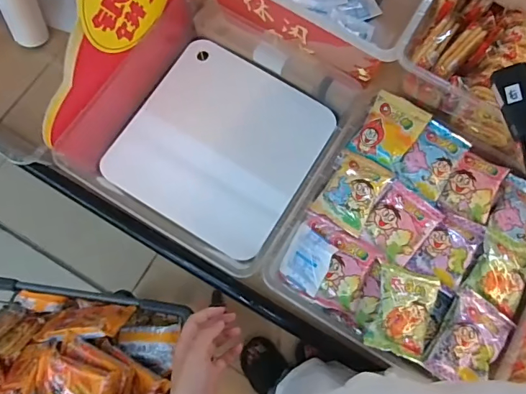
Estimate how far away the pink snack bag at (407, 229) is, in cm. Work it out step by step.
Opposite edges: (420, 197), (380, 253)
Actual size ≈ 8.7 cm
Apparent size = √((420 − 380)² + (253 − 197)²) = 69 px
Focal length ≈ 420 px
Depth = focal length × actual size / apparent size = 420 × 8.7 / 69 = 53.0 cm
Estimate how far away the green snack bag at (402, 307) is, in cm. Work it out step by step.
Opposite edges: (414, 274), (393, 354)
Actual size ≈ 9.7 cm
Apparent size = √((414 − 393)² + (354 − 274)²) = 83 px
Depth = focal length × actual size / apparent size = 420 × 9.7 / 83 = 49.1 cm
